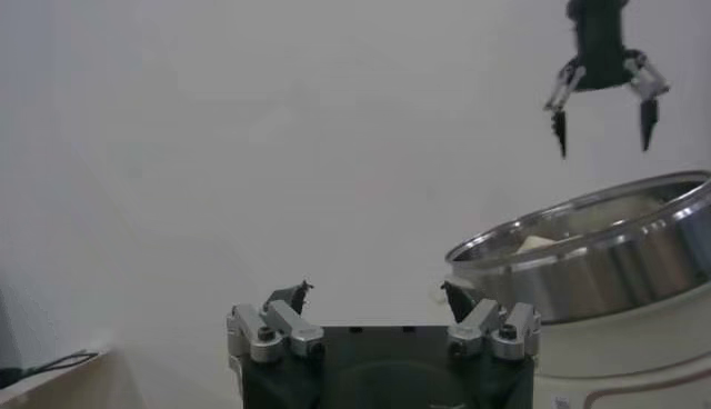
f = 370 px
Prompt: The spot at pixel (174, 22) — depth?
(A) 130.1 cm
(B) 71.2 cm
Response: (B)

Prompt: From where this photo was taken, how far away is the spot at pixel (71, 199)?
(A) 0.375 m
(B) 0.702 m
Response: (B)

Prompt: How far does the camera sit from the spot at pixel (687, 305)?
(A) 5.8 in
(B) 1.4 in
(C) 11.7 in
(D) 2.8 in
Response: (C)

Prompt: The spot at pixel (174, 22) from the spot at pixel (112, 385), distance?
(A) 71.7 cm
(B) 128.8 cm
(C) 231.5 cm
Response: (A)

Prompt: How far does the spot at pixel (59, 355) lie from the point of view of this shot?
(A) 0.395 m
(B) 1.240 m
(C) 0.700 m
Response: (C)

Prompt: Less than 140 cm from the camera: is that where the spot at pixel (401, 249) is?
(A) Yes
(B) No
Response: (A)

